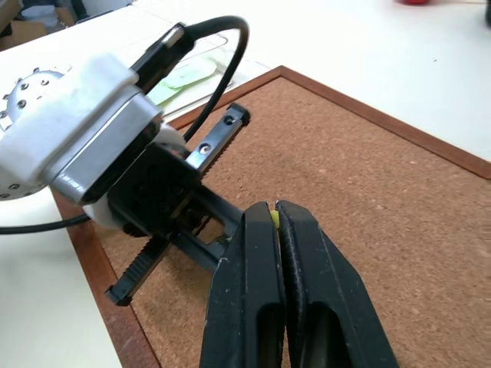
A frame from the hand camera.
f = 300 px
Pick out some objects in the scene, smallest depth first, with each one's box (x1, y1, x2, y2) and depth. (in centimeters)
- brown cork board: [96, 77, 489, 368]; 21.0 cm
- light green paper: [163, 58, 216, 88]; 38.4 cm

